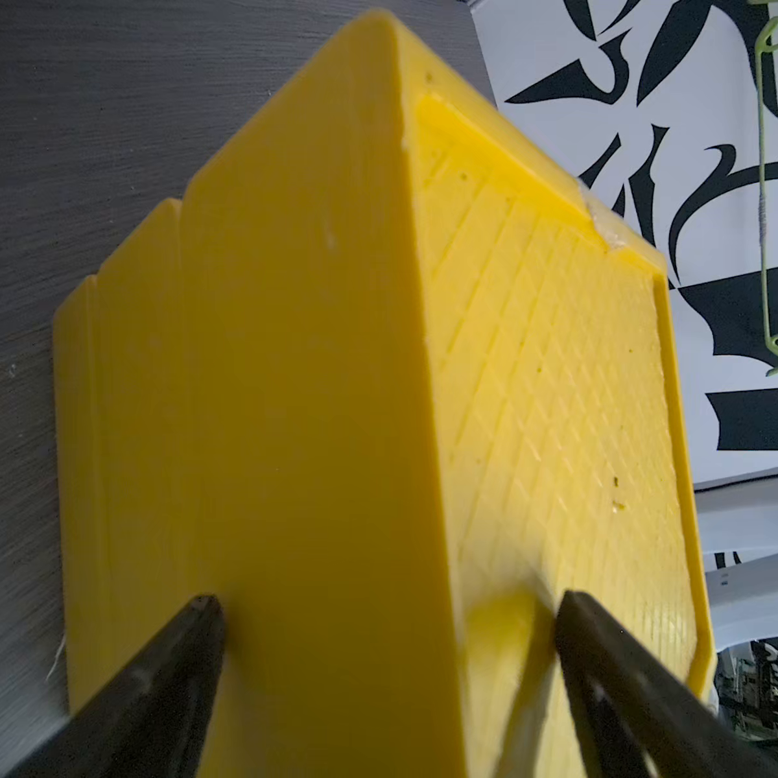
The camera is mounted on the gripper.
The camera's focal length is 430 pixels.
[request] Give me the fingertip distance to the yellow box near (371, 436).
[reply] 47 mm
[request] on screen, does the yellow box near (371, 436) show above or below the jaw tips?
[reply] above
